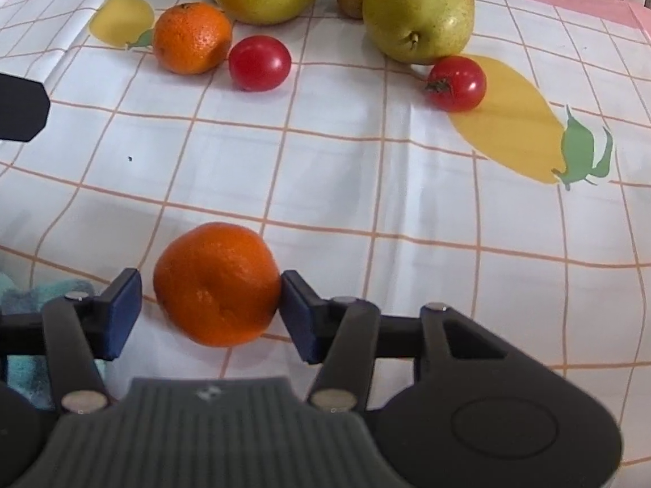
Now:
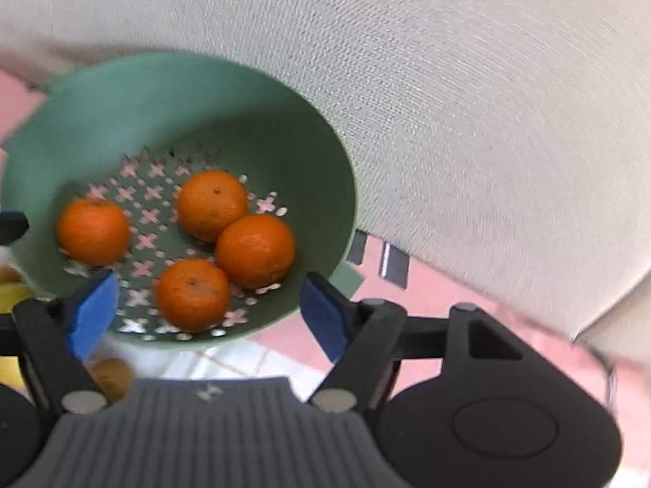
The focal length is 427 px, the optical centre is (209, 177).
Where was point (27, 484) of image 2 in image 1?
on the gripper
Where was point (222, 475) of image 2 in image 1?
on the gripper
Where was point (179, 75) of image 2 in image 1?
out of view
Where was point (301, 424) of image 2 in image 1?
on the gripper
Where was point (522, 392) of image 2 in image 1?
on the gripper
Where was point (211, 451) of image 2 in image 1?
on the gripper
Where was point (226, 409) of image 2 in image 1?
on the gripper
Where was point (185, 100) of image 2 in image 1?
out of view
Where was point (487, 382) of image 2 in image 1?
on the gripper
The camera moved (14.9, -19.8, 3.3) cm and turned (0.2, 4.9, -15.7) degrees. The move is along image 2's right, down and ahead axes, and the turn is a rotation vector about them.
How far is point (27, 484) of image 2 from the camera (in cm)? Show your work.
Same point in image 1: it moves with the camera, so can't triangulate
Estimated depth: about 3.7 cm
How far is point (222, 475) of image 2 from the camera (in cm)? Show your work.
Same point in image 1: it moves with the camera, so can't triangulate
Estimated depth: about 4.2 cm
